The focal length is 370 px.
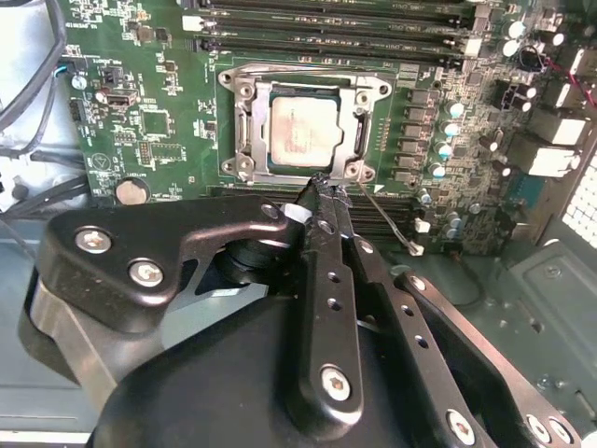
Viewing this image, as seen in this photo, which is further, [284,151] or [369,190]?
[369,190]

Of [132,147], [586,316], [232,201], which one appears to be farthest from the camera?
[132,147]

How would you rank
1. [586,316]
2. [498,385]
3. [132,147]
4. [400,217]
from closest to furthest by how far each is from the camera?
[498,385] → [586,316] → [132,147] → [400,217]

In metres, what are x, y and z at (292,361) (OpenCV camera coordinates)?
(-0.001, 0.026, 0.068)

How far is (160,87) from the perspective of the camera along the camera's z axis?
0.220 meters

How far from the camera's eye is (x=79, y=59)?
0.211m

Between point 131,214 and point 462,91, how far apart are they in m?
0.212

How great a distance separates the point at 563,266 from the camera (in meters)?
0.209

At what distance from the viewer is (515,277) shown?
0.230m

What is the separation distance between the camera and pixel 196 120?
23.1 cm

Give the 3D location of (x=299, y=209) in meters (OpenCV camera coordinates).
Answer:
(0.001, -0.004, 0.131)

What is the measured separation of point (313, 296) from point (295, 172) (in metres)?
0.173

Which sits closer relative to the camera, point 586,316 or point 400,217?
point 586,316

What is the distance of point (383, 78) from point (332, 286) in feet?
0.559

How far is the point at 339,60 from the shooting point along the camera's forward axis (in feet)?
0.696

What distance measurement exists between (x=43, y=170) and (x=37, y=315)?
9.45 inches

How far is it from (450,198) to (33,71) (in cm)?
28.4

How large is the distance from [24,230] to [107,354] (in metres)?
0.265

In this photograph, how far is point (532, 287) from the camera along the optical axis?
0.217m

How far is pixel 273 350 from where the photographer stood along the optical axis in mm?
72

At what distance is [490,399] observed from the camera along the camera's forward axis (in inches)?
3.39

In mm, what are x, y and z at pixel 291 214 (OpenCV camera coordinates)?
(-2, -3, 125)

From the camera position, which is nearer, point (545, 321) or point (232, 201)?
point (232, 201)
